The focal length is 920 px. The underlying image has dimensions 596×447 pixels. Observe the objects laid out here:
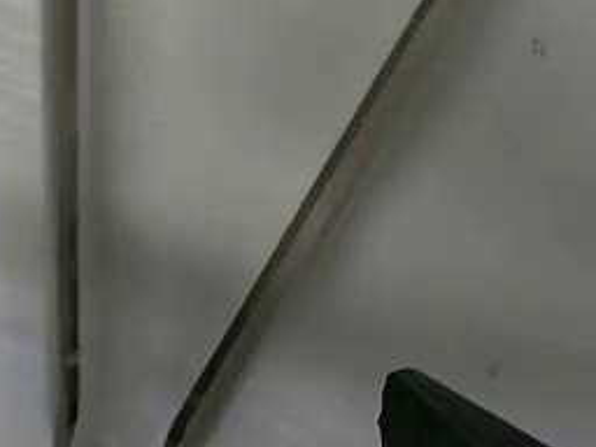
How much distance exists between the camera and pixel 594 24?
0.560 feet

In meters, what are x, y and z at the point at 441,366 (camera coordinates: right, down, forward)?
(0.028, 0.029, 0.186)

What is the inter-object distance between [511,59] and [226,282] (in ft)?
0.22

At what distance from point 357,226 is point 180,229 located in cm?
3.4

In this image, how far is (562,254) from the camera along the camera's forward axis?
181mm

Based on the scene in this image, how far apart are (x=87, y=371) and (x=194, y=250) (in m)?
0.04

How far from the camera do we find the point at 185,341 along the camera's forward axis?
0.18m

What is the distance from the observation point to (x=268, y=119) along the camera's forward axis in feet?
0.56

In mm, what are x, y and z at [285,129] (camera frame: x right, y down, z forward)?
(-3, -17, 173)

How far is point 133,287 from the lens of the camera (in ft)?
0.59

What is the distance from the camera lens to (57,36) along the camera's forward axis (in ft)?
0.55

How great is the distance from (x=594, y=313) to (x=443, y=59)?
0.188 feet

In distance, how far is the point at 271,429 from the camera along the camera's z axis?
0.619 feet

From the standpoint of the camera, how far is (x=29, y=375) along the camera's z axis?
0.602 ft

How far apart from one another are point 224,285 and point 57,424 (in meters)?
0.05

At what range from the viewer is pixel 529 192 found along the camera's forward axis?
17.8 cm

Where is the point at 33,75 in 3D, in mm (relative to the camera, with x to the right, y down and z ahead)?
(-50, -28, 168)

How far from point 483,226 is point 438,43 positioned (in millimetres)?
35
